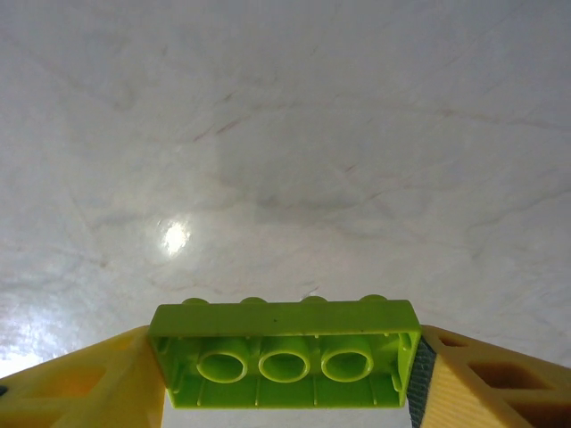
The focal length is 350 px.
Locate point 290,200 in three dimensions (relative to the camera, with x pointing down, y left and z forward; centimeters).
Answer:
(-0.6, -0.4, 13.5)

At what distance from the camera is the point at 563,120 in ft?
0.399

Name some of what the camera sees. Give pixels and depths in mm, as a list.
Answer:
- lime-green lego brick (285,356): 91 mm

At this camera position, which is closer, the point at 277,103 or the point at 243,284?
the point at 277,103

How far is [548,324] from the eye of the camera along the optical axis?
0.159 m

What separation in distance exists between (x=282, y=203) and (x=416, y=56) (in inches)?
2.69

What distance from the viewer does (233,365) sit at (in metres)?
0.092

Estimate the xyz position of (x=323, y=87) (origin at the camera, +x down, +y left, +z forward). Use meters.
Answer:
(-0.043, -0.014, 0.119)

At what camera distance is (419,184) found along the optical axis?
13.2 cm

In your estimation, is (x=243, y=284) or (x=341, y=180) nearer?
(x=341, y=180)

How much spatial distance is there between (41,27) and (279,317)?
118 millimetres

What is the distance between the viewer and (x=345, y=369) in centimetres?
9.0

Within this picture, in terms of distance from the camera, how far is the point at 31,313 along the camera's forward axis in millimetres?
160

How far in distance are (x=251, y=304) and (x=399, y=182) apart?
0.077 metres

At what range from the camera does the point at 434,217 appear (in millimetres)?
137

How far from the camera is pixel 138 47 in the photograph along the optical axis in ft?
0.374

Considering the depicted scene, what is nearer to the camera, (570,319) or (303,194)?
(303,194)

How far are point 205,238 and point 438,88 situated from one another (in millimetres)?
102
